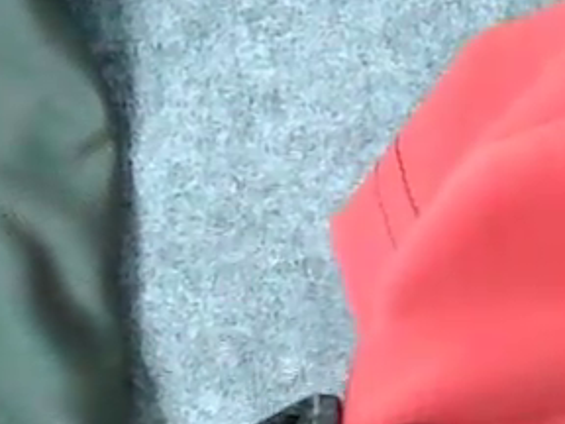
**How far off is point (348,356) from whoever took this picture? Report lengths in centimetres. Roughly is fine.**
Approx. 21 cm.

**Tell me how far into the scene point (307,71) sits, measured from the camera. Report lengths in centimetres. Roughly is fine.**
Approx. 22 cm.

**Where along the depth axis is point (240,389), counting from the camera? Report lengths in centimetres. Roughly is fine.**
Approx. 22 cm.

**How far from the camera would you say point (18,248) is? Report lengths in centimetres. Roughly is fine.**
Approx. 22 cm.

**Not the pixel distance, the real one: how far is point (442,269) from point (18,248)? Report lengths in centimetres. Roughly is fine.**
Approx. 12 cm.

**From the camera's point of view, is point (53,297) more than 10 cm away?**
Yes.

